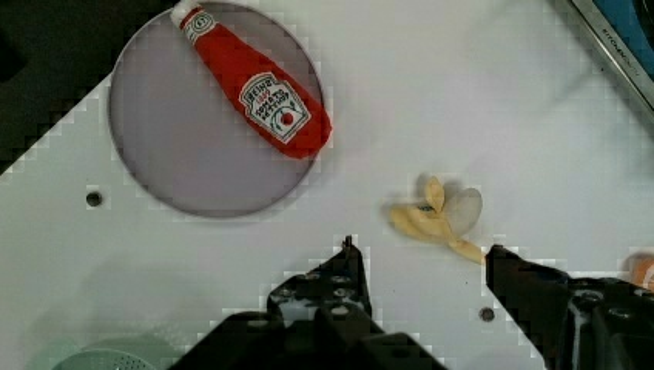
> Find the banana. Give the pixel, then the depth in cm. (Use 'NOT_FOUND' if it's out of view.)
x=438, y=221, 54.6cm
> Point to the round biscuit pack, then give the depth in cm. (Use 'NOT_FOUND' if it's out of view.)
NOT_FOUND
